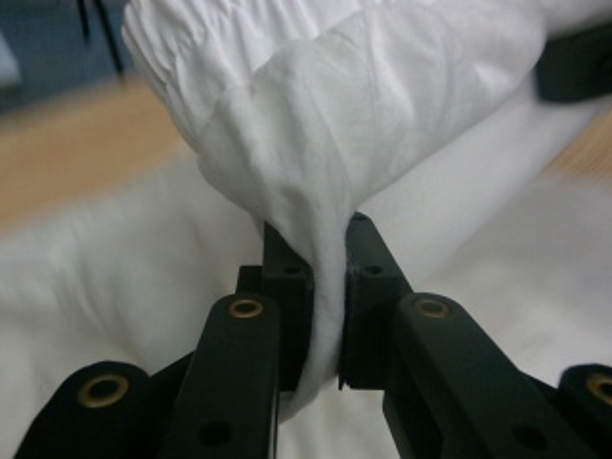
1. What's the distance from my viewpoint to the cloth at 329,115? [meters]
0.090 m
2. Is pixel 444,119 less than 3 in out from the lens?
No
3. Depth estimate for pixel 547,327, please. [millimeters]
256 mm
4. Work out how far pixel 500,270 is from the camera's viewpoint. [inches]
10.8 in
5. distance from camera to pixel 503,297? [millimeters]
264 mm
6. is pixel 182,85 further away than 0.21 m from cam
No
